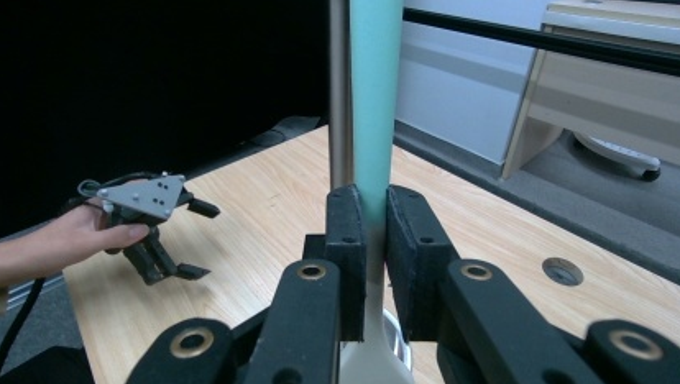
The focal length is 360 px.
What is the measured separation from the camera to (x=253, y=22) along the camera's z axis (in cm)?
136.2

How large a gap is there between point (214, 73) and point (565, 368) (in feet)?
4.824

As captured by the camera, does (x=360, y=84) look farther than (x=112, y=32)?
No

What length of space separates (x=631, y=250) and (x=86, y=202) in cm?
163.1

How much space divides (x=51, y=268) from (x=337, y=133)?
357mm

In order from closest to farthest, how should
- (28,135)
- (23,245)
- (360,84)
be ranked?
(360,84) < (23,245) < (28,135)

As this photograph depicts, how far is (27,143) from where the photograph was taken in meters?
1.039

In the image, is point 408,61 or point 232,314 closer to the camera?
point 232,314

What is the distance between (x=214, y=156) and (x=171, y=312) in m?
1.159

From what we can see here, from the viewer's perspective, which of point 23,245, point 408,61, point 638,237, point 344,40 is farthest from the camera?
point 408,61

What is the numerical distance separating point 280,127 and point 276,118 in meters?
0.074

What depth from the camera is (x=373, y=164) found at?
91 mm

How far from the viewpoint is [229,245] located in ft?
1.708

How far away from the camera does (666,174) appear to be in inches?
65.66

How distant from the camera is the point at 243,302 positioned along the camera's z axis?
442 millimetres

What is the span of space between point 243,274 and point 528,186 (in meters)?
1.507

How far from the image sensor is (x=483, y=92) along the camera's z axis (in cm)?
153.4

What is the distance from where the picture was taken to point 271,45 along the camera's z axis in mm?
1462

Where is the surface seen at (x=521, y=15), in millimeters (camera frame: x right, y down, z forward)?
(666, -647, 1298)

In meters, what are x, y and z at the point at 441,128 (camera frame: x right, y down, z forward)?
(0.506, -0.316, 1.784)

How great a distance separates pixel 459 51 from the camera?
153.5 centimetres

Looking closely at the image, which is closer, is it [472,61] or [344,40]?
[344,40]

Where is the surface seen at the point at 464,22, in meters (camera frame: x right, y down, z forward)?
(0.400, -0.548, 1.145)
